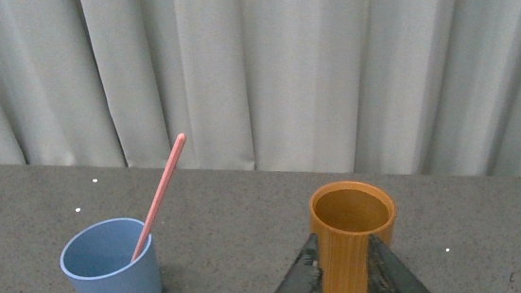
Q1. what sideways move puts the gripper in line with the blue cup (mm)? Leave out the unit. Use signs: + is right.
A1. -171

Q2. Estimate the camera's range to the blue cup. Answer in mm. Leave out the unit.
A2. 334

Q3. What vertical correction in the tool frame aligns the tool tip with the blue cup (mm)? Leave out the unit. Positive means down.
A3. 199

